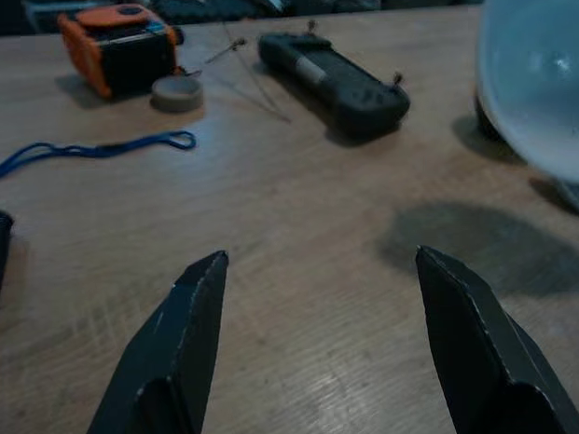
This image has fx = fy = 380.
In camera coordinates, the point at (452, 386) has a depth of 0.082 m.
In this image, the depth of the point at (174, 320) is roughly 0.076 m.
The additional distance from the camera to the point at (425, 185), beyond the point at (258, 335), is 0.116 m.
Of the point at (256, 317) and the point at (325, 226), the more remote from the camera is the point at (325, 226).
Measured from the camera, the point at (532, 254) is 0.282 m away.
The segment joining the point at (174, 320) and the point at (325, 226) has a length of 0.212 m.
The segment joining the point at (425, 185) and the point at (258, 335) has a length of 0.202 m.
